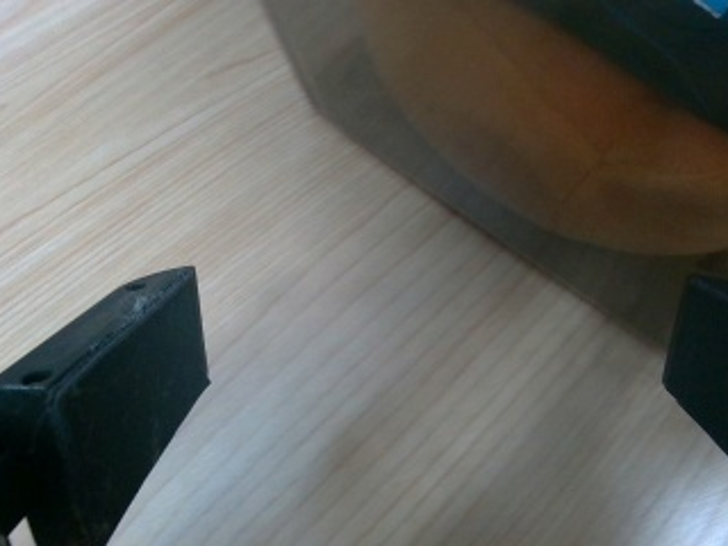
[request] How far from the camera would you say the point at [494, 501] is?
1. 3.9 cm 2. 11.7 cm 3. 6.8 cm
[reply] 2
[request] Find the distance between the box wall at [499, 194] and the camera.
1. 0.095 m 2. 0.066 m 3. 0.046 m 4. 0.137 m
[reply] 4
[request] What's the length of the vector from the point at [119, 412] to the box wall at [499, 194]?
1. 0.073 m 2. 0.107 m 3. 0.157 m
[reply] 2
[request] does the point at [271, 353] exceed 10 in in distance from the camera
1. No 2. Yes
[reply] 1
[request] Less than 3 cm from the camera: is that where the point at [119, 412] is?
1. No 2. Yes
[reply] 1
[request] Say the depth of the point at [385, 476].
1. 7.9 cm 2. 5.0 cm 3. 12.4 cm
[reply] 3
